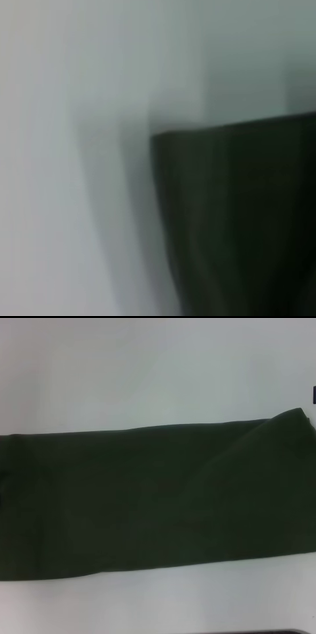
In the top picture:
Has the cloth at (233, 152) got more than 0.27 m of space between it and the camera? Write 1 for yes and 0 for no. 0
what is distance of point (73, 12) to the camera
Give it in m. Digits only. 0.184
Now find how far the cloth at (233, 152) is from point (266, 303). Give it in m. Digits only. 0.045
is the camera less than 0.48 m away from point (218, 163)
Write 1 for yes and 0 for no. 1
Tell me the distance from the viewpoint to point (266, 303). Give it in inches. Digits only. 8.0
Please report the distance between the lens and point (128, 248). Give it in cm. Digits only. 18.5
